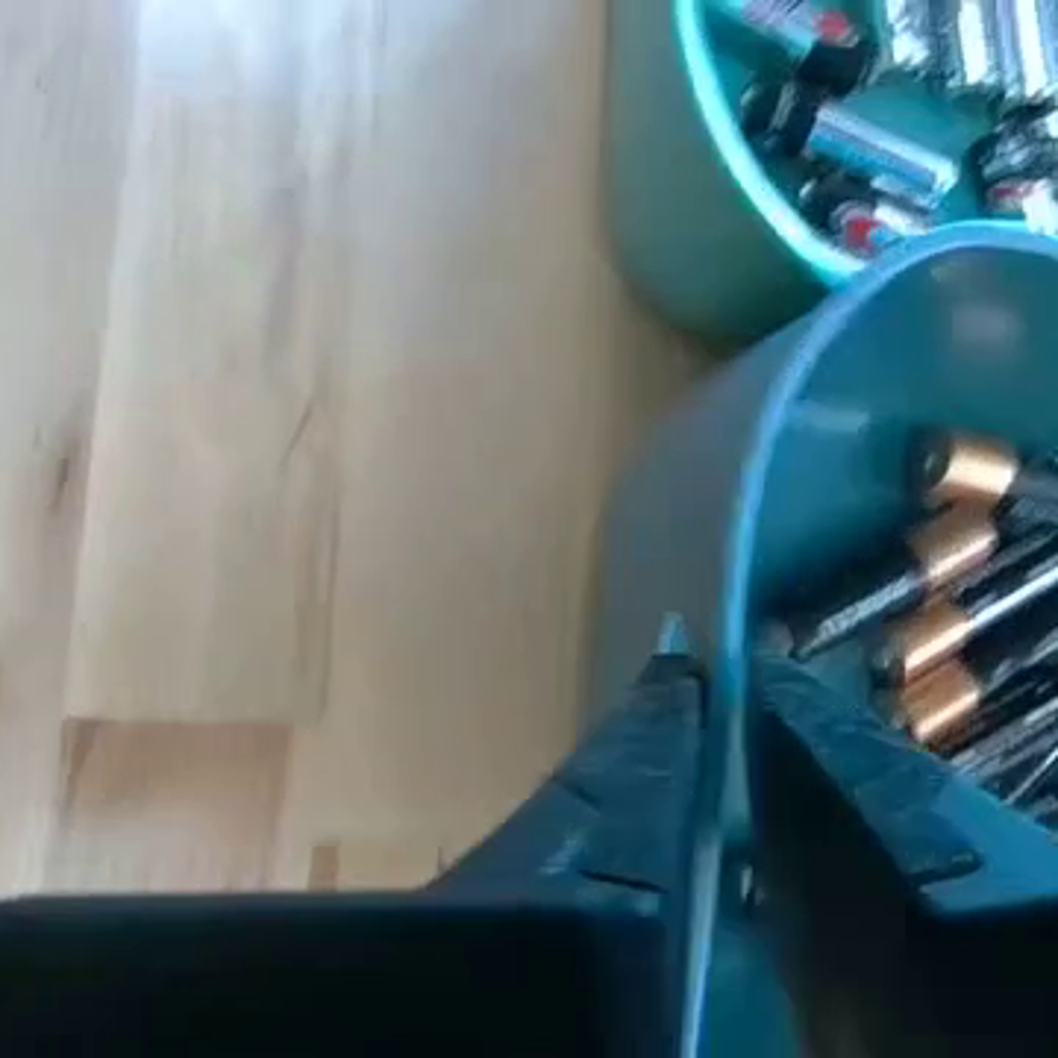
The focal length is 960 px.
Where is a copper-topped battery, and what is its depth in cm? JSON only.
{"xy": [947, 545], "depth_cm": 19.9}
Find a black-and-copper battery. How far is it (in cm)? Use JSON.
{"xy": [1030, 568], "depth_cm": 20.8}
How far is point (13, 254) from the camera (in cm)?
16.5
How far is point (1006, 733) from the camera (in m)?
0.21
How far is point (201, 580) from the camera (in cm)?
17.3
